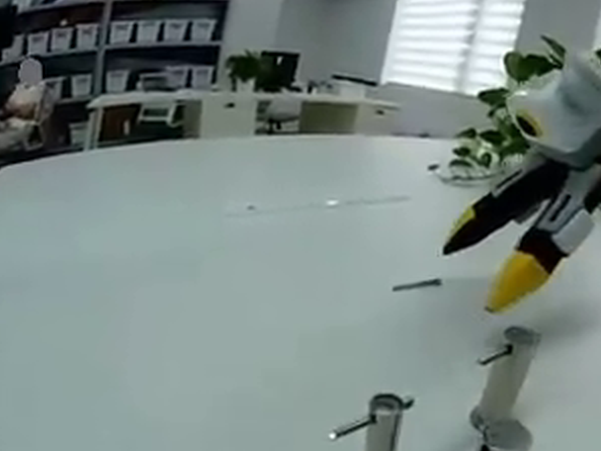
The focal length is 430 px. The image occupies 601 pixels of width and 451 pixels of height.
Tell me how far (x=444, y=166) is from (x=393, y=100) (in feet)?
11.324

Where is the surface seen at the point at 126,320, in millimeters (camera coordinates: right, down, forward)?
(-142, 65, 316)

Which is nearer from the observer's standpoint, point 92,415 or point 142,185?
point 92,415

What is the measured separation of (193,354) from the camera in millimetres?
279

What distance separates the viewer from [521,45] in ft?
8.837

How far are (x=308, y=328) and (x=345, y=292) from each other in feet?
0.215

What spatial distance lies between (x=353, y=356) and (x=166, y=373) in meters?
0.128

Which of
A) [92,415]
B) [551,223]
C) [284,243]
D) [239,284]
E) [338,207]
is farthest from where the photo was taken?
[338,207]

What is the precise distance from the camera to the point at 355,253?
1.471 ft

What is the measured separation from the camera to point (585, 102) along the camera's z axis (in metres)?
0.240

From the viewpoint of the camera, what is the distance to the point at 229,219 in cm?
52.7

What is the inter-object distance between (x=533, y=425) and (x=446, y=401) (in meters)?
0.057

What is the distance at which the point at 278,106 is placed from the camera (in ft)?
15.652

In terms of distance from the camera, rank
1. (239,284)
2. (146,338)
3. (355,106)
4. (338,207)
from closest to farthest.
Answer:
(146,338) < (239,284) < (338,207) < (355,106)

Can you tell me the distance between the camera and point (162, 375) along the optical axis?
25.8 centimetres

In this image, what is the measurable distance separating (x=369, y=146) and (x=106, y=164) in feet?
2.180

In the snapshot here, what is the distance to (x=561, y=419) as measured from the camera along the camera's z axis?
0.212 m

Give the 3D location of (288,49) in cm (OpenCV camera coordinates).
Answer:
(-30.6, -228.9, 535.5)

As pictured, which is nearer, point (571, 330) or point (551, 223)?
point (551, 223)

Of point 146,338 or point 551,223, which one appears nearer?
point 551,223

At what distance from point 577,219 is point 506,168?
0.658 metres

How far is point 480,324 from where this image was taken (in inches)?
12.66

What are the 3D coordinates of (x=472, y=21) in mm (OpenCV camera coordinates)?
(1301, -1820, 3207)
